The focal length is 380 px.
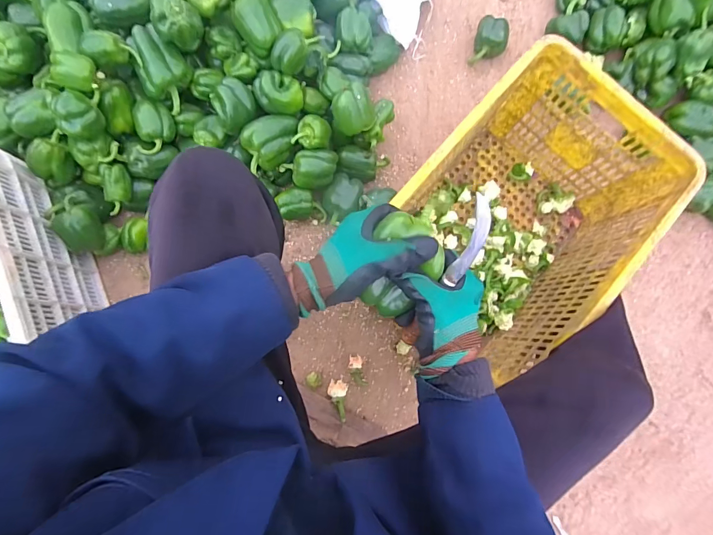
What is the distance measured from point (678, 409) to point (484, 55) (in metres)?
0.905

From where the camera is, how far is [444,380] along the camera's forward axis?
1.186 ft

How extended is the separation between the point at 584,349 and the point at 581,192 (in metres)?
0.469

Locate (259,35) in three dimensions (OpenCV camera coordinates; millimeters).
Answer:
(-172, -411, 712)

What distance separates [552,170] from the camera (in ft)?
2.809

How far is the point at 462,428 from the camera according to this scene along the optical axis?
1.132ft

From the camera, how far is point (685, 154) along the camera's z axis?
0.612m

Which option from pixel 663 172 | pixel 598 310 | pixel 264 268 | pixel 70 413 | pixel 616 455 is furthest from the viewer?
pixel 616 455

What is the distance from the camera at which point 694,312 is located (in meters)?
0.879

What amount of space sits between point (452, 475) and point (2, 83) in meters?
1.036

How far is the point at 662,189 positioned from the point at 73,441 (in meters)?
0.874

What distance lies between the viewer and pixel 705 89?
0.876m

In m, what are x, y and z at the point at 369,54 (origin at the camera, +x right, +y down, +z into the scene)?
(0.029, -0.453, 0.851)

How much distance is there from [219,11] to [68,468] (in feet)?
2.473

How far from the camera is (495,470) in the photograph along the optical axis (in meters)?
0.330

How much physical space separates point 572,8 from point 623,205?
484mm

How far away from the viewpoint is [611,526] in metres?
0.794

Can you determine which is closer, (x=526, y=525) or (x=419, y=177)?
(x=526, y=525)

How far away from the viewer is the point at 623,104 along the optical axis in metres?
0.619

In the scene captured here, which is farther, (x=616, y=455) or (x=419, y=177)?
(x=616, y=455)

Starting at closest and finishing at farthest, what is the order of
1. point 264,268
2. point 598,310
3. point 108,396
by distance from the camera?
1. point 108,396
2. point 264,268
3. point 598,310

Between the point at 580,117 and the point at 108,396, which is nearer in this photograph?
the point at 108,396

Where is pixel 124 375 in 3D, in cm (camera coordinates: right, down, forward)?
(-18.2, 8.6, 29.9)
